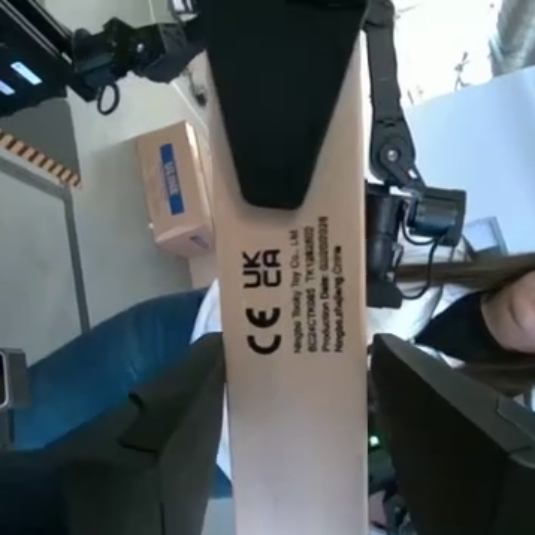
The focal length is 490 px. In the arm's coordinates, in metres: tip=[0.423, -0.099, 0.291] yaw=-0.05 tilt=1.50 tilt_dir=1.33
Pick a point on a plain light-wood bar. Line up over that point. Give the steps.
Plain light-wood bar: at (290, 284)
Where the gripper would land: left of the picture
Offset right in the picture: about -0.021 m, ignoring height (the point only appears right of the landing spot because of the viewpoint)
Offset up in the picture: about -0.003 m
Picture right, in the arm's axes = (cos(yaw), sin(yaw)) = (cos(-0.05), sin(-0.05)) = (0.999, -0.050)
Picture up, in the arm's axes = (-sin(yaw), cos(yaw)) = (0.050, 0.999)
Move = offset right * picture right + offset up * picture up = -0.021 * (0.999, -0.050) + (-0.003) * (0.050, 0.999) = (-0.021, -0.002) m
Target = tip + move = (0.423, -0.099) + (-0.021, -0.002) = (0.402, -0.101) m
Length of the move = sqrt((-0.021)^2 + (-0.002)^2) = 0.021 m
Lined up before the move (within 0.02 m)? 0.021 >= 0.02, so no
